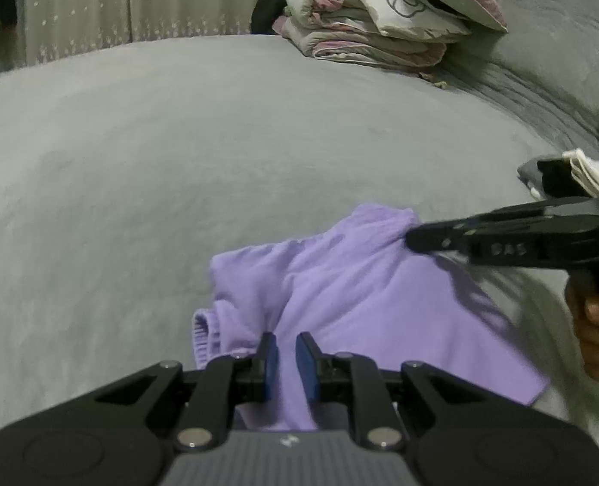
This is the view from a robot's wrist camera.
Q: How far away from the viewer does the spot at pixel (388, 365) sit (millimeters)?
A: around 153 millimeters
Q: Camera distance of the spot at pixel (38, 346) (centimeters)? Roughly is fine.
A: around 14 centimeters
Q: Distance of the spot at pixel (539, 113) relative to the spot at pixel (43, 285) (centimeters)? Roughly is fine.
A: around 105 centimeters
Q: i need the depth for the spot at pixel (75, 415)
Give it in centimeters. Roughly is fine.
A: around 6 centimeters
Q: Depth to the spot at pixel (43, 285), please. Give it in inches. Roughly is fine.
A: around 7 inches
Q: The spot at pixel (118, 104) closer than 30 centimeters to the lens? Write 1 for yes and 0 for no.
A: 0
